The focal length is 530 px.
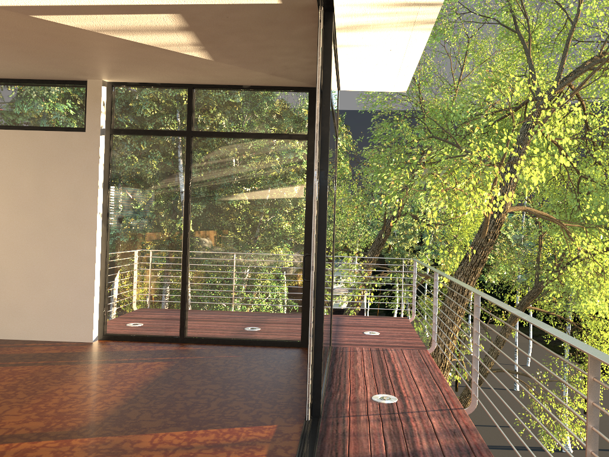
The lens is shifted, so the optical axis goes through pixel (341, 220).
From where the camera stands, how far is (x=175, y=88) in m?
5.06

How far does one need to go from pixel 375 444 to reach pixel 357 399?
0.72m

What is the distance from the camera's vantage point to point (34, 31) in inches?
125

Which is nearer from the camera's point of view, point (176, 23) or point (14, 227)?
point (176, 23)

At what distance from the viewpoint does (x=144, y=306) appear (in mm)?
5044

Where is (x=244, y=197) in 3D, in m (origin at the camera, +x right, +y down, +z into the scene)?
(-0.93, -0.22, 5.04)

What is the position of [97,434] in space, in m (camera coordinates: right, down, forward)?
(-1.32, 1.16, 2.84)

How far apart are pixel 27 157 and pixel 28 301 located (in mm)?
1353

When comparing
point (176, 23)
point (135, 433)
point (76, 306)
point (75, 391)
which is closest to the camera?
point (135, 433)

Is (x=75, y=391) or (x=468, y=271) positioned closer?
(x=75, y=391)

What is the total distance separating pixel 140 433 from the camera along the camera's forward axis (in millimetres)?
2879

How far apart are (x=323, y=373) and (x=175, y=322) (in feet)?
6.68

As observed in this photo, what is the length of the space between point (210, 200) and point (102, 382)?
1.91m

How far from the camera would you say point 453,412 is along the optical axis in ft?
11.0

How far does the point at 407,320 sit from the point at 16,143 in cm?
467

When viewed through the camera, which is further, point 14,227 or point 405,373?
point 14,227

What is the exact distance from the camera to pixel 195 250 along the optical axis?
504cm

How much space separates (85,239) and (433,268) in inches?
132

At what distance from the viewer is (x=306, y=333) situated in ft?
16.4

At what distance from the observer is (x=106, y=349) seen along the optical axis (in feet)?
15.4

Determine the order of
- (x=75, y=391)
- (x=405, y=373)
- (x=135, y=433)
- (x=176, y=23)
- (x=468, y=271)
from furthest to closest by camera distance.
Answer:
(x=468, y=271), (x=405, y=373), (x=75, y=391), (x=176, y=23), (x=135, y=433)

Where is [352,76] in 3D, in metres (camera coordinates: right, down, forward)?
(0.11, -1.32, 4.80)

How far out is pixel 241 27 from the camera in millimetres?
3345
